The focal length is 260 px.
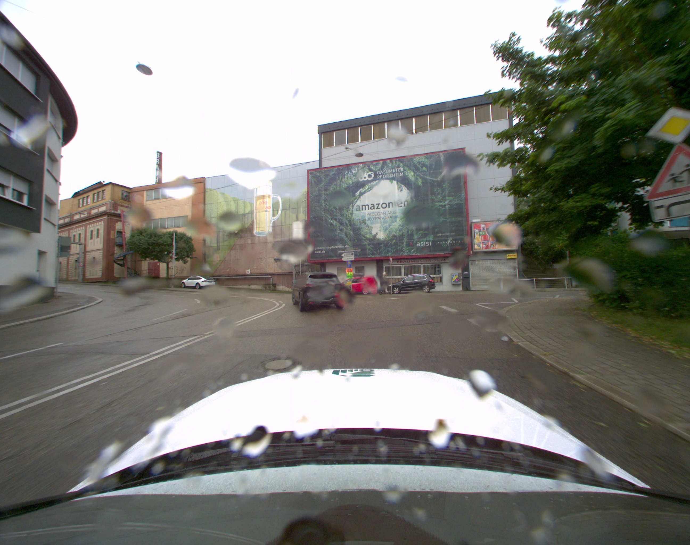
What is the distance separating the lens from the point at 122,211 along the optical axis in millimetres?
44103

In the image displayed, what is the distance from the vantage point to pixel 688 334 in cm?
466

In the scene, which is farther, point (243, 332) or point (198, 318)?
point (198, 318)

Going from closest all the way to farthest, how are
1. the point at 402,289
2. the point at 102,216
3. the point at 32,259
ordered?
the point at 32,259
the point at 402,289
the point at 102,216

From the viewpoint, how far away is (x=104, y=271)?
41.6 meters

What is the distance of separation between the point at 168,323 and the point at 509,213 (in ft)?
41.8

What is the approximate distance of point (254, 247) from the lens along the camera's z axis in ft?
128

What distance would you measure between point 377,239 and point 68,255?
76.1 feet

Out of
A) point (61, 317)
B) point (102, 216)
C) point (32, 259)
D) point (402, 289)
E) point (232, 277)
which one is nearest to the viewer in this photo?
point (61, 317)

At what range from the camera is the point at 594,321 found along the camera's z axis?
6392 millimetres

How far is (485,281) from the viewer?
2405cm

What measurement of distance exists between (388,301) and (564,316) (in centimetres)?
742

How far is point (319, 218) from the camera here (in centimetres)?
2724

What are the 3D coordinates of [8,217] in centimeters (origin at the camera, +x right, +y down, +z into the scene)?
(-1556, -240, 1177)

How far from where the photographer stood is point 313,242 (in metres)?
27.3

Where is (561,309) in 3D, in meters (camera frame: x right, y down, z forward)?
(6.64, 1.19, 8.09)

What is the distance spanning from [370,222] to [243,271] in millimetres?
23132

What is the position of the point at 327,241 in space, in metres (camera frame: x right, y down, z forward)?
(-2.37, -3.06, 26.89)

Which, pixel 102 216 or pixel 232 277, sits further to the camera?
pixel 102 216

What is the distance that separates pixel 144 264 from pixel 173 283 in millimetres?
15318

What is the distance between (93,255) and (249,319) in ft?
173

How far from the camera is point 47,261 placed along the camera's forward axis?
49.9ft
